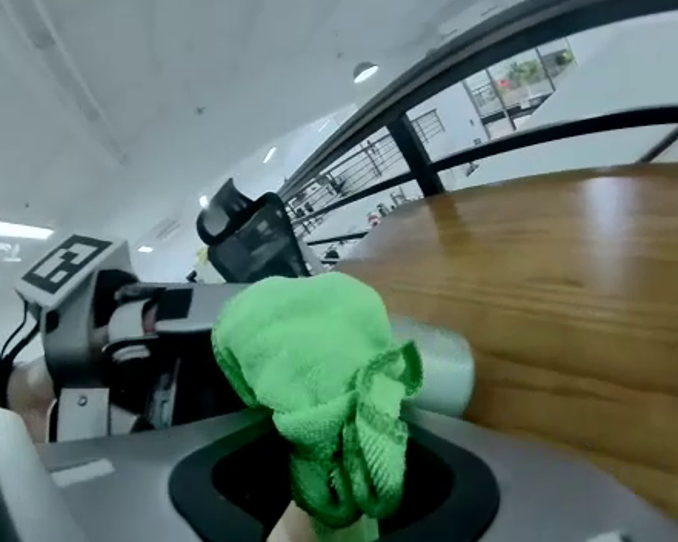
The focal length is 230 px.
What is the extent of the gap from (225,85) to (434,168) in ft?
13.459

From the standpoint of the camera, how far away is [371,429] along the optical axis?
0.217 ft

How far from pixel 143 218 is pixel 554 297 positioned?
4839 mm

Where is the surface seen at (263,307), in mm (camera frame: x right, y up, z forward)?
(-30, -14, 89)

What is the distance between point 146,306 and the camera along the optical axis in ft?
0.322

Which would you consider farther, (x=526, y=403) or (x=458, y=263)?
(x=458, y=263)

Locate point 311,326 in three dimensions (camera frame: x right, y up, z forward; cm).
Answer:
(-1.1, -2.1, 8.6)

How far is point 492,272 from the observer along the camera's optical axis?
229 millimetres

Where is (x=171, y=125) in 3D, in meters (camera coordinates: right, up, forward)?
(-2.577, 2.303, 2.840)

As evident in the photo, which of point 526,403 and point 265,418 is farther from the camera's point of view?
point 526,403

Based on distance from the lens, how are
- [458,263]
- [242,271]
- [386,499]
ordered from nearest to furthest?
[386,499]
[458,263]
[242,271]

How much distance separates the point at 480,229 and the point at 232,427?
1.180ft

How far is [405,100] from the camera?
0.475m

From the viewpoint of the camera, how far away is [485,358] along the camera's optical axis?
0.531 ft

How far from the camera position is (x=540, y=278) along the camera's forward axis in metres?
0.181

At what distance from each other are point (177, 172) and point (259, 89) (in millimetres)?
1939

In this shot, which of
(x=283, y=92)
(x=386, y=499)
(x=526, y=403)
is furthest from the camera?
(x=283, y=92)

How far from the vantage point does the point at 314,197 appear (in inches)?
191.05

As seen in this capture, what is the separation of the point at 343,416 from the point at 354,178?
525.2 centimetres

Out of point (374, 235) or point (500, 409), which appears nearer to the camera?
point (500, 409)

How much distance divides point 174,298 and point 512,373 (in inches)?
8.74

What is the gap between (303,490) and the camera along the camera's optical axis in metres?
0.071

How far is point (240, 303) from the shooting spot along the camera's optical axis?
9.2 centimetres
